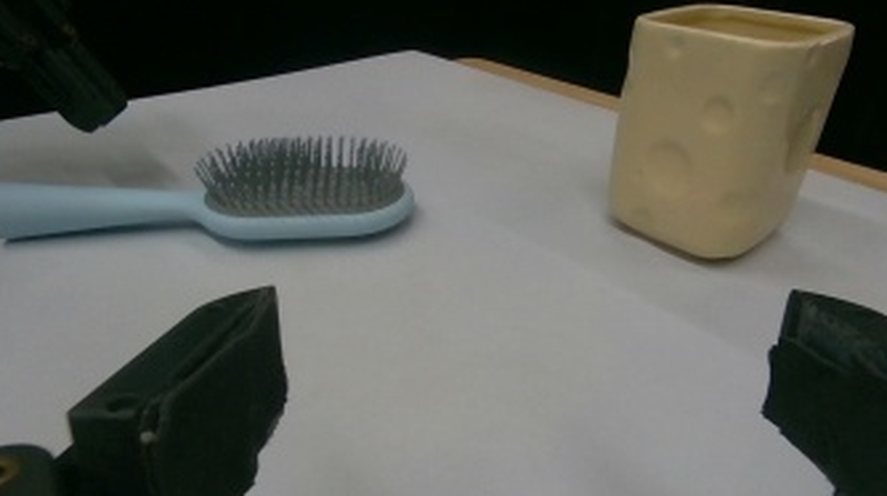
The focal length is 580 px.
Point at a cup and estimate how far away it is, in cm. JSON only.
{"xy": [734, 67], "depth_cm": 24.7}
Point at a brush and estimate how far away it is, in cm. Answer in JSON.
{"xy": [301, 186], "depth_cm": 30.1}
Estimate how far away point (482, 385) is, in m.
0.226
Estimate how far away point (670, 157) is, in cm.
28.5
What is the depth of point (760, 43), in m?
0.240
